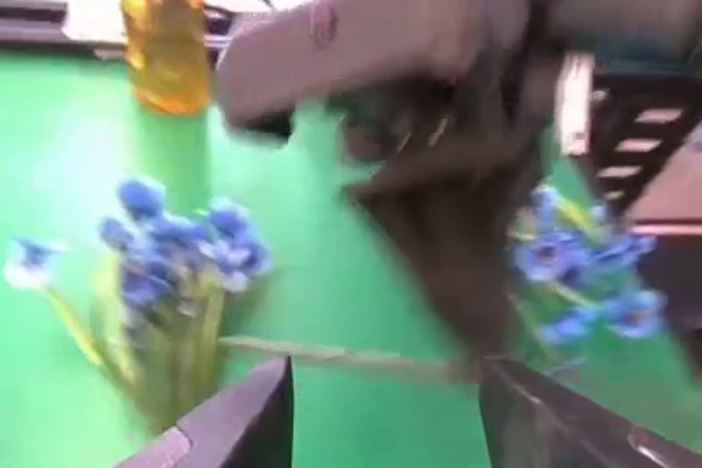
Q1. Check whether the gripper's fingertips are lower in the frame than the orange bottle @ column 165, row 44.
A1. yes

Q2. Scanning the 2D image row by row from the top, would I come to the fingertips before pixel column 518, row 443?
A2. yes

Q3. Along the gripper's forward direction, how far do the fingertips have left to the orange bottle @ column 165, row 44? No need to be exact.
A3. 37 cm

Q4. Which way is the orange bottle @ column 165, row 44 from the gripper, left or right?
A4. left

